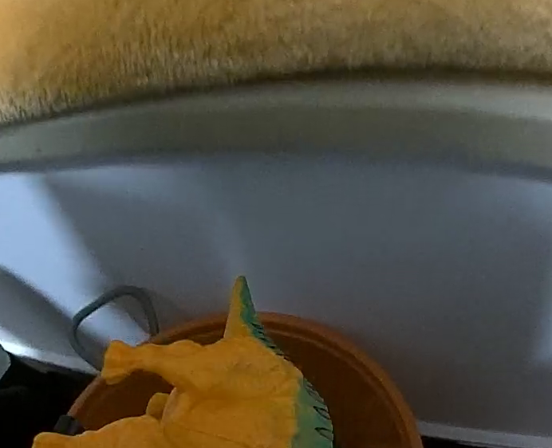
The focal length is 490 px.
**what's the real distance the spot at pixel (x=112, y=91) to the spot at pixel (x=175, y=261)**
About 15.7 cm

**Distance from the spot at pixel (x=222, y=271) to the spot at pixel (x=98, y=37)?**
About 17.8 cm

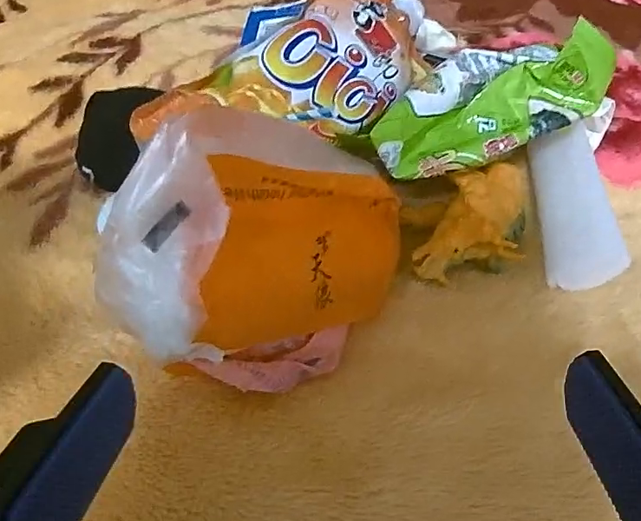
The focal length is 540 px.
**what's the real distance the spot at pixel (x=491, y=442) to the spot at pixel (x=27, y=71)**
About 40.4 cm

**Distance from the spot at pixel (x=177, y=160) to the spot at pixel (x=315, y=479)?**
About 10.2 cm

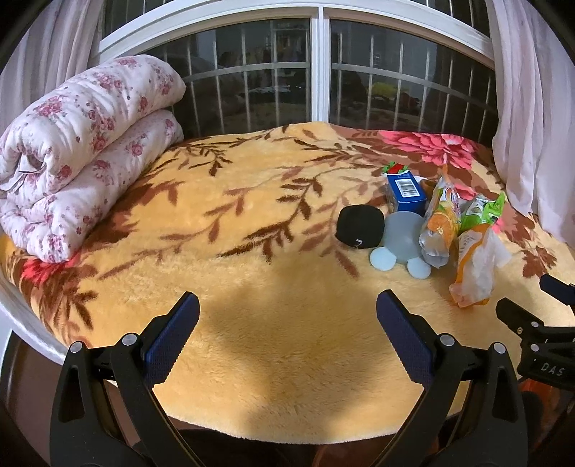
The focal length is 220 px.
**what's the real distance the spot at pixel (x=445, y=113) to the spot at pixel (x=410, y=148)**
About 35.6 cm

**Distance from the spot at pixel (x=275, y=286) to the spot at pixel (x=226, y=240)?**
About 10.9 cm

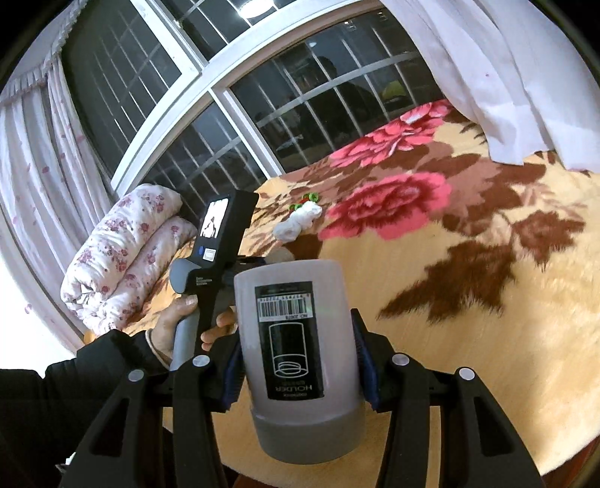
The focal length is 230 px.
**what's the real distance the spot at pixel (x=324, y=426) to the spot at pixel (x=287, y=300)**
About 5.0 cm

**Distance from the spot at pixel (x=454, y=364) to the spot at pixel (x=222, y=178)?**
About 101.1 cm

